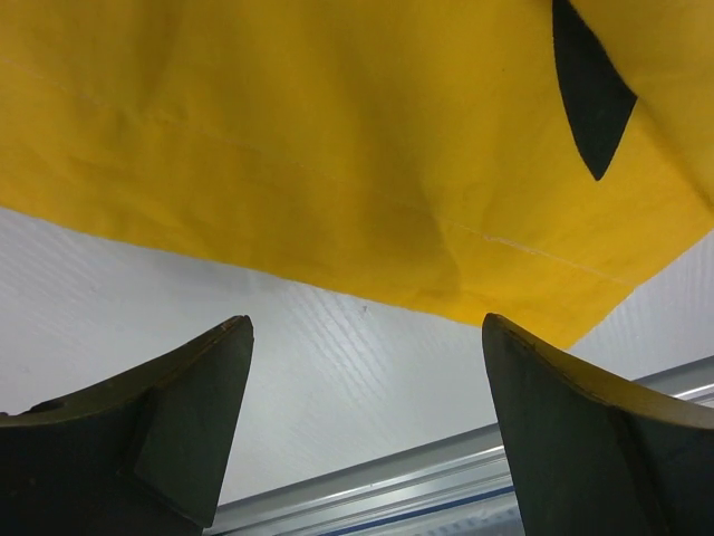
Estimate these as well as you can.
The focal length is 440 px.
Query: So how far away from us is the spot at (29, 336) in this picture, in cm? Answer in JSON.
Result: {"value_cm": 16.4}
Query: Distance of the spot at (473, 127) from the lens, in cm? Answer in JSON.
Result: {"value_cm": 12.0}
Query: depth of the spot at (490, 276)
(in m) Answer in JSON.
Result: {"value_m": 0.162}
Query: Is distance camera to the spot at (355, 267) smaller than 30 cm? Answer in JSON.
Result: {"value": true}
